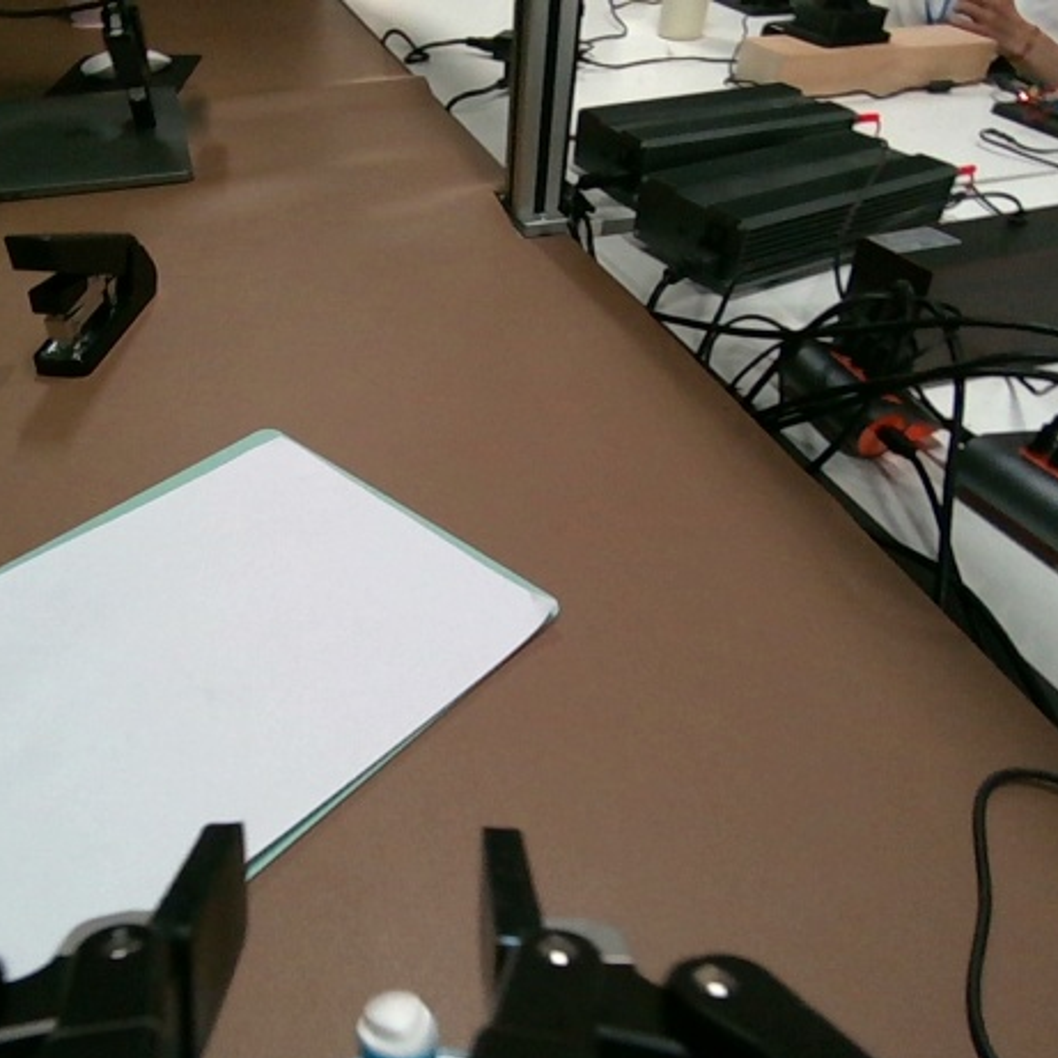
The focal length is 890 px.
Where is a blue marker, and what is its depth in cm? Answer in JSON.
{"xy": [398, 1027], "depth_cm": 16.4}
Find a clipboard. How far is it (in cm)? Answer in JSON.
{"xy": [244, 636], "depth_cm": 40.6}
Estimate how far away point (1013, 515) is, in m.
0.477
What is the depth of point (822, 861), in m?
0.322
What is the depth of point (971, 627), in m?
0.428
